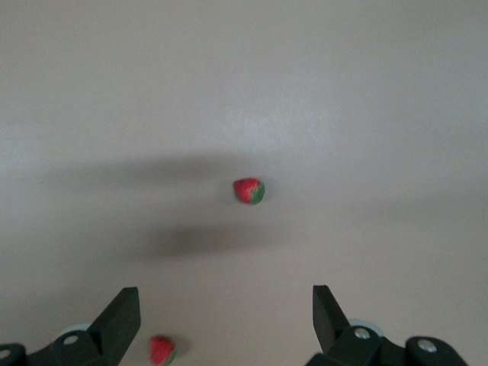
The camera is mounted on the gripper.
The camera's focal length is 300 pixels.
<question>Where does the small red strawberry at pixel column 249, row 188 sit laterally compared with the fingertips? [inches] Digits only. Positive means right.</question>
<answer>0.7</answer>
<question>What's the along-axis gap between the gripper tips and the small red strawberry at pixel column 249, row 188? [inches] Digits only.</question>
<answer>7.3</answer>
<question>Per the end effector's camera, does it need to go up or down to point at the small red strawberry at pixel column 249, row 188?</question>
<answer>up</answer>
